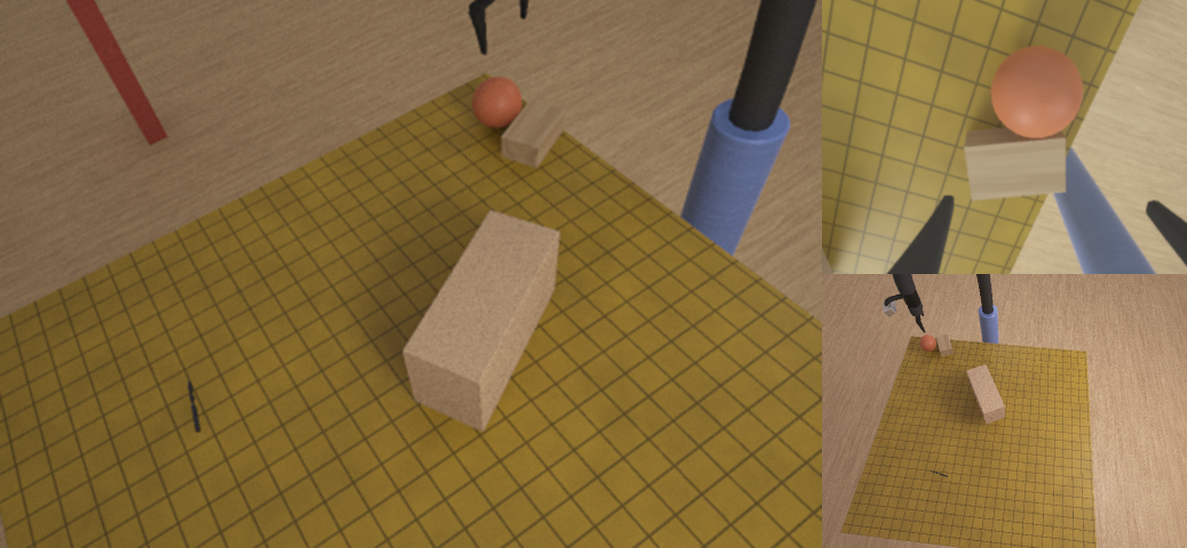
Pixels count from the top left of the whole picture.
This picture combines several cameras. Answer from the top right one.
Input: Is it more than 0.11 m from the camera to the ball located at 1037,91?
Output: yep
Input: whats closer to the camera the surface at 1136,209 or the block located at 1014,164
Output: block located at 1014,164
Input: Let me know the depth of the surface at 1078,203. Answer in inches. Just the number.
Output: 19.7
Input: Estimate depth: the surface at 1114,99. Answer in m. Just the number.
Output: 1.208
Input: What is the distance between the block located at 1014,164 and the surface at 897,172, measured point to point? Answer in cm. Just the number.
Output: 11.5
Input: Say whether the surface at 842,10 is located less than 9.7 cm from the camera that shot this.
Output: nope
